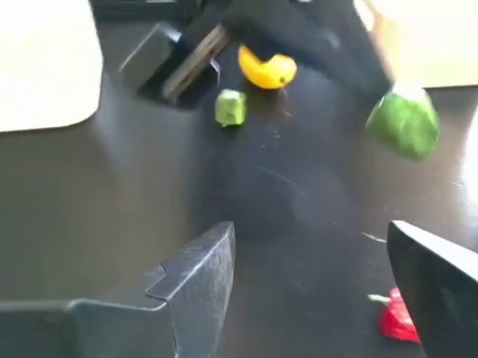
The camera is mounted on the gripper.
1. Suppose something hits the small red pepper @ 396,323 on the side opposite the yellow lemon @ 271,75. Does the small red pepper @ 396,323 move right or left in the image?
left
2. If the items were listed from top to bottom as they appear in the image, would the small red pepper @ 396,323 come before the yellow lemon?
no
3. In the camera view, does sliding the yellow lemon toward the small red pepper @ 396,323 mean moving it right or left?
right
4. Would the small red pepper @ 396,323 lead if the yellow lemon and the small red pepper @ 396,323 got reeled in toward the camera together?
yes
